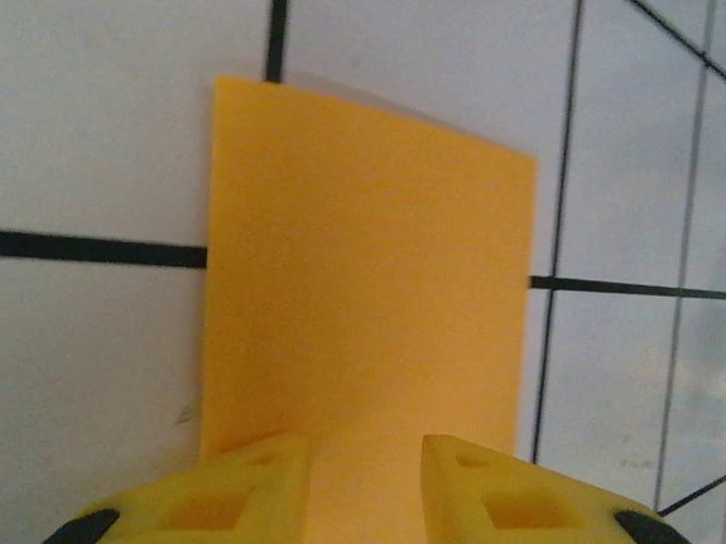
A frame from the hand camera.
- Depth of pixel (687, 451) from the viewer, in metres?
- 0.237 m
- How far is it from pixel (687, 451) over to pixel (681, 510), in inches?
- 1.1 in
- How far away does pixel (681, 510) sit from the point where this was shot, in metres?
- 0.239 m
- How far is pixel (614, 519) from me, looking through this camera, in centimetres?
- 6.2 cm
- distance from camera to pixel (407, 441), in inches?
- 4.7 in
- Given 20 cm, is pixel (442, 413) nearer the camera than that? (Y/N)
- Y
